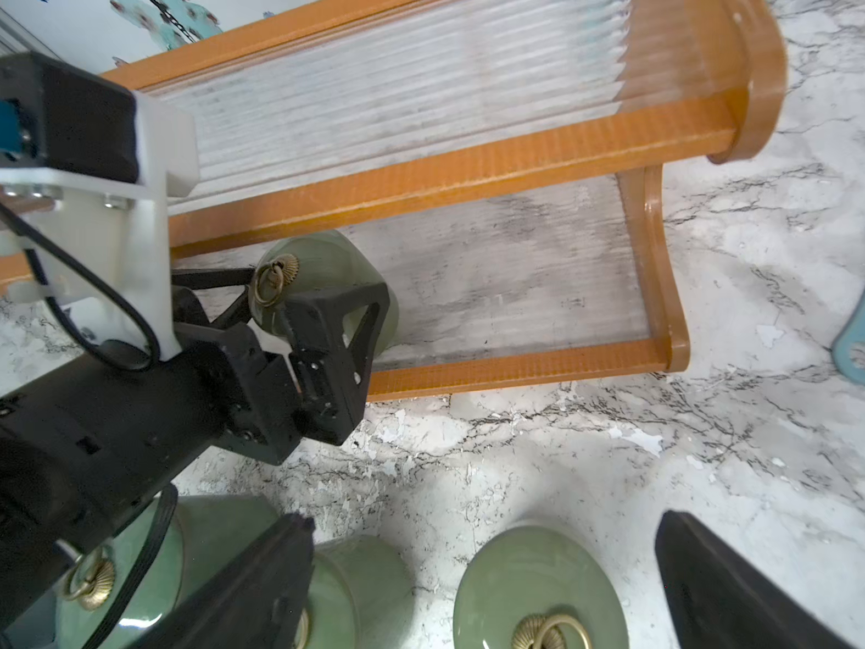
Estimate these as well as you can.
Input: How far are the gripper fingertips from the sage green canister at pixel column 310, row 262 (meters)? Reply in plain English.
Output: 0.182 metres.
